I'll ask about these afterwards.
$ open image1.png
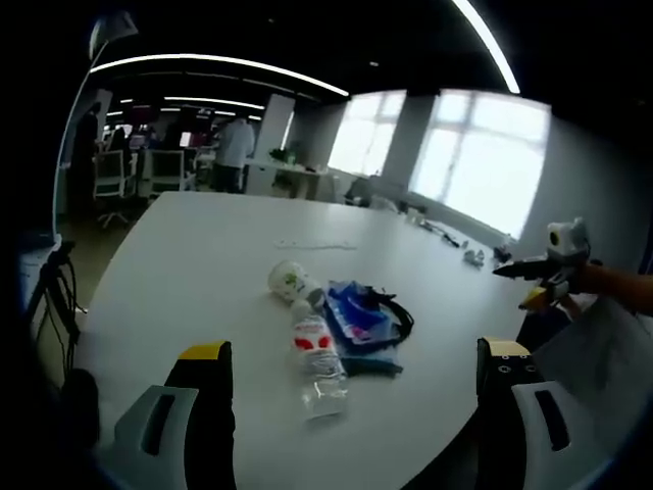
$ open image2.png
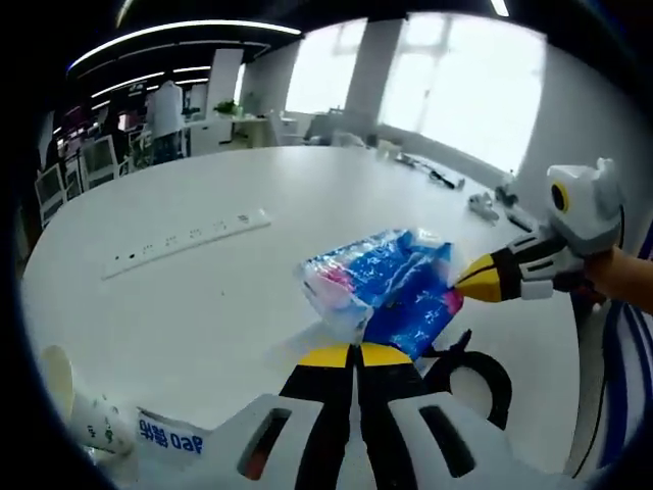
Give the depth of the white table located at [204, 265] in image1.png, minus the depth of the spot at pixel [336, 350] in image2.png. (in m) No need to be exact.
0.3 m
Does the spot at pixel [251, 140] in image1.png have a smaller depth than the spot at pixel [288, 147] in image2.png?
No
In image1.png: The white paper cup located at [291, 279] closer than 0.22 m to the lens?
No
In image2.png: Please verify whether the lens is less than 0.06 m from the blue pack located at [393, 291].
No
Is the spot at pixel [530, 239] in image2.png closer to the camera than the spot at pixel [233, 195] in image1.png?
Yes
